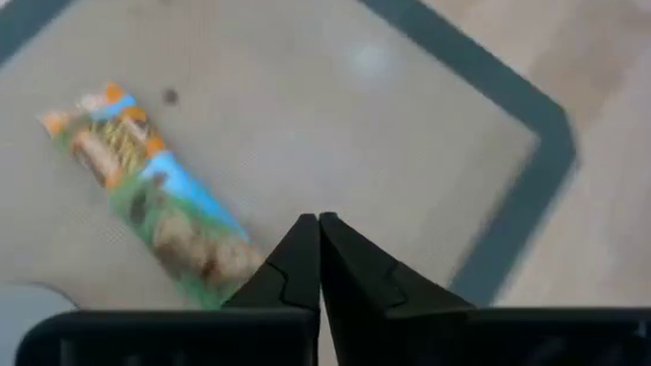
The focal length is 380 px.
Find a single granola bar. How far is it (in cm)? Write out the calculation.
Location: (150, 192)
Edge pixels: (123, 218), (182, 168)
Size in the image = √((182 − 123)² + (218 − 168)²) = 77 px
True size ≈ 3.6 cm
Distance = focal length × true size / size in the image = 380 × 3.6 / 77 = 17.8 cm
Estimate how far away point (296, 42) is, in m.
0.212
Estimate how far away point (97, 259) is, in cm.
17.7
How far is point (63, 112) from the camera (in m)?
0.190
